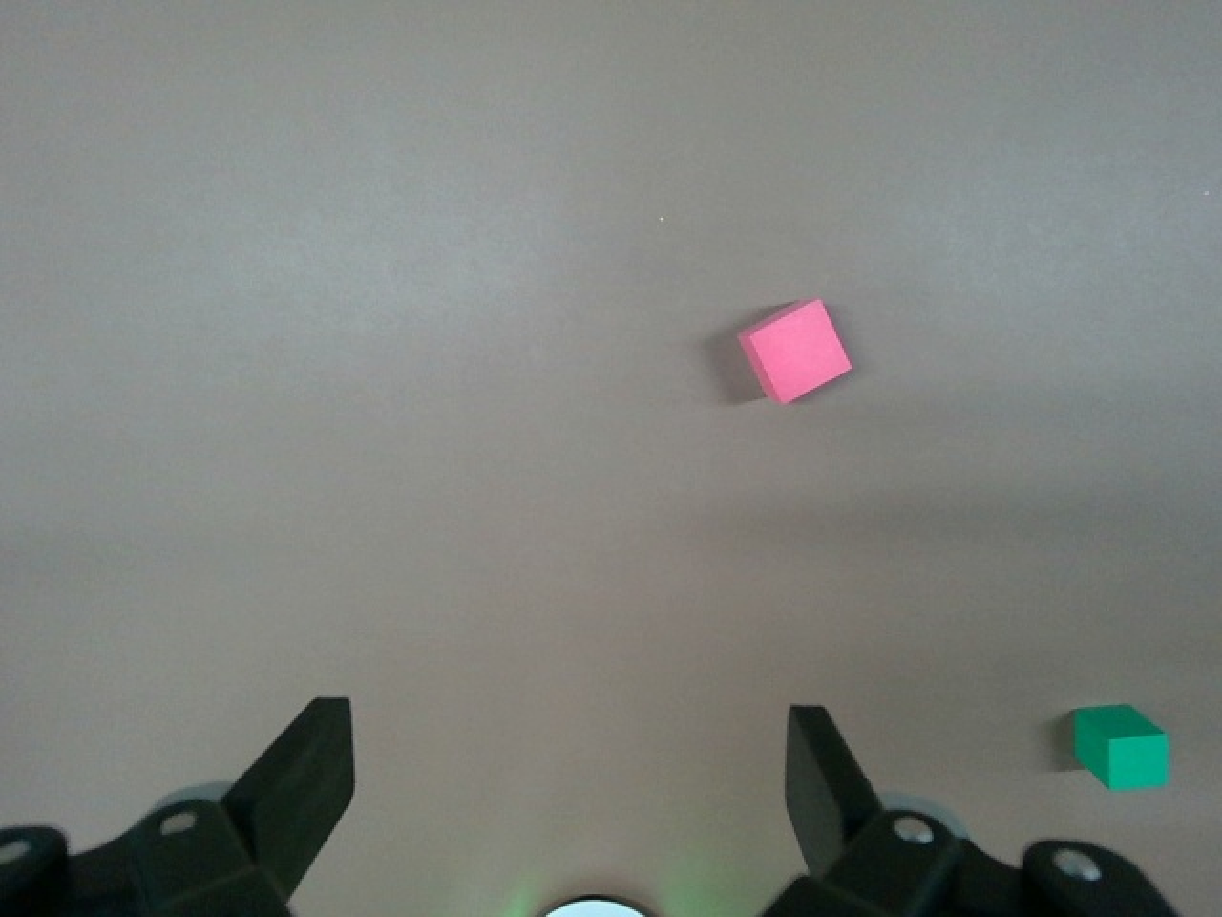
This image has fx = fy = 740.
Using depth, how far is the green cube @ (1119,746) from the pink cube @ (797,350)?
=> ~441 mm.
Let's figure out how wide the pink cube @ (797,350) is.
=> ~65 mm.
